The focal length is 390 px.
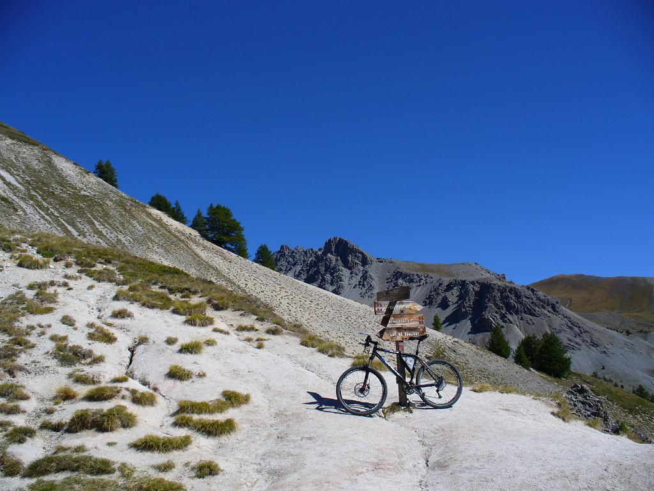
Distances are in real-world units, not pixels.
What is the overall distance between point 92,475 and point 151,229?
5735cm

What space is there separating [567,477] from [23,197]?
202 feet

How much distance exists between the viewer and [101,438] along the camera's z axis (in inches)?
310

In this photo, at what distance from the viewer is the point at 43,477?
251 inches

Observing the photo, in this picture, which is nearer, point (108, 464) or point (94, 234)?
point (108, 464)

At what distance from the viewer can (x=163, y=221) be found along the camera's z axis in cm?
6669

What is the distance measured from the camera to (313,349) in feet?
51.7

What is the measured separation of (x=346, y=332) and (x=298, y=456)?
31.1m

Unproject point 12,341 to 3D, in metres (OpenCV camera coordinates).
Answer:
(-9.50, 2.90, 11.64)

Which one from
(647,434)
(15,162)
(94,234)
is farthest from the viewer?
(15,162)

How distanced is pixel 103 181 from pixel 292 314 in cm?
5418

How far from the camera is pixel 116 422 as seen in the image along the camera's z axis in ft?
27.1

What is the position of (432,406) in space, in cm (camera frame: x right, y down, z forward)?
(278, 424, 1019)

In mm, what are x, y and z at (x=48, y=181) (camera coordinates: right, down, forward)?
(-42676, -9750, 59156)

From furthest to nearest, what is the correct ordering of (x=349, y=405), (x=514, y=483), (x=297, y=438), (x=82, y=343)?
(x=82, y=343)
(x=349, y=405)
(x=297, y=438)
(x=514, y=483)

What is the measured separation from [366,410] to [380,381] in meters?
0.75

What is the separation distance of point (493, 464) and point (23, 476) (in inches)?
308

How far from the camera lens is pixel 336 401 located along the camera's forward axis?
34.2 ft

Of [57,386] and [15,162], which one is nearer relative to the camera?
[57,386]

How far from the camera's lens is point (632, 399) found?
169ft

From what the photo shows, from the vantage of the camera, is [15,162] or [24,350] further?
[15,162]

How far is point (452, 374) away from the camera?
34.4 ft

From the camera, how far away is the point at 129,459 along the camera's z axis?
712cm
